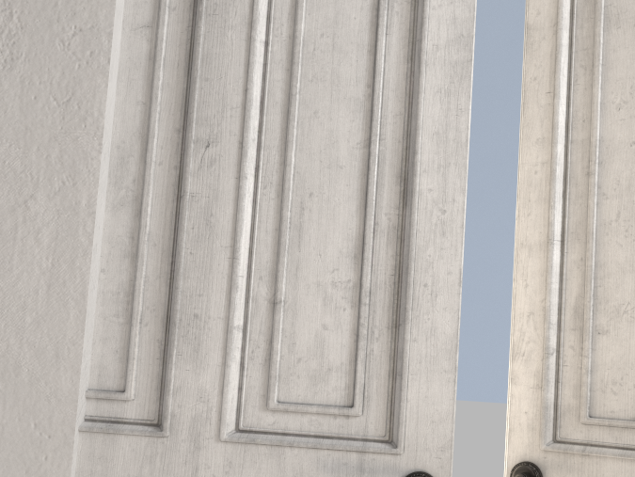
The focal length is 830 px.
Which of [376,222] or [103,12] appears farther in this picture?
[103,12]

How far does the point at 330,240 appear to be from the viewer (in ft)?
5.81

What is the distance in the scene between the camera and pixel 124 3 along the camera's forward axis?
6.39 feet

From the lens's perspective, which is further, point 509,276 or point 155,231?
point 509,276

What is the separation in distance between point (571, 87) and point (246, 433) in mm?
1159

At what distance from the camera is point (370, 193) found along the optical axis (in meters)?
1.76

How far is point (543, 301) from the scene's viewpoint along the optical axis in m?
2.00

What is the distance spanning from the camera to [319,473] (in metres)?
1.67

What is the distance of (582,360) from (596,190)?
0.41m

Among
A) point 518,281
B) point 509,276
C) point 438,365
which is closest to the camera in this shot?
point 438,365

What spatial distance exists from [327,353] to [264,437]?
0.22 meters

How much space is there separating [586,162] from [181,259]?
1002 mm

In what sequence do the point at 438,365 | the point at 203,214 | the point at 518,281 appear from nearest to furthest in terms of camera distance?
the point at 438,365, the point at 203,214, the point at 518,281

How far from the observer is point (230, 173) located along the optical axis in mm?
1813

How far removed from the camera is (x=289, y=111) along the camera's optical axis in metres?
1.82

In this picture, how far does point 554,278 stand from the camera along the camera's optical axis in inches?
78.9

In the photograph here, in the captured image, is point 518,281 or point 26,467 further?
point 518,281

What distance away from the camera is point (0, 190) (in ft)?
6.18

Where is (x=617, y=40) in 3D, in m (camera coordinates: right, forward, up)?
(0.74, 2.03, 0.48)

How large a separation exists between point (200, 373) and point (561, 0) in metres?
1.28

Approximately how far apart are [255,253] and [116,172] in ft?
1.20

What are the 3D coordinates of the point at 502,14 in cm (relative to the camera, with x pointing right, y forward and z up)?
(856, 3868, 1031)

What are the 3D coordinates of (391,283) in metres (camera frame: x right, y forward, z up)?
(0.15, 1.73, -0.09)
